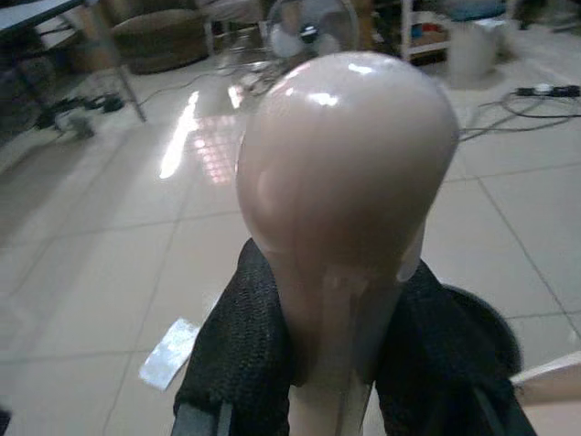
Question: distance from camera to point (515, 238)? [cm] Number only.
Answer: 94.9

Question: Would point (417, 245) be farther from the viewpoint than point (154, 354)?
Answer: No

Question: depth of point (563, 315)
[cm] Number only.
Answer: 79.1

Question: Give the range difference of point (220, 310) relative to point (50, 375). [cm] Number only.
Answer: -83.7

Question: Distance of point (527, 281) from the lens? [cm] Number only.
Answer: 85.7

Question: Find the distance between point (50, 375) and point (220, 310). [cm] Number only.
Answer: 107.6

